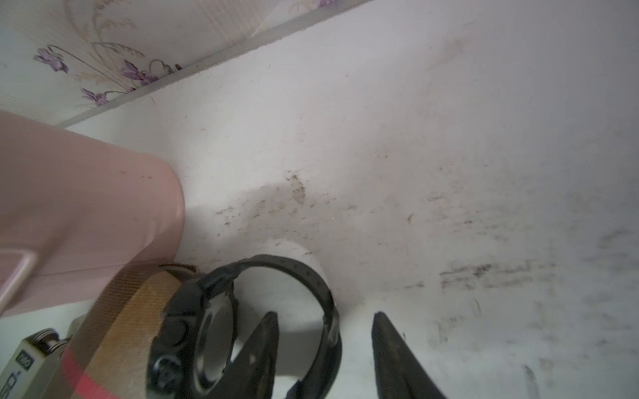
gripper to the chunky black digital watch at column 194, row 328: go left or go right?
Left
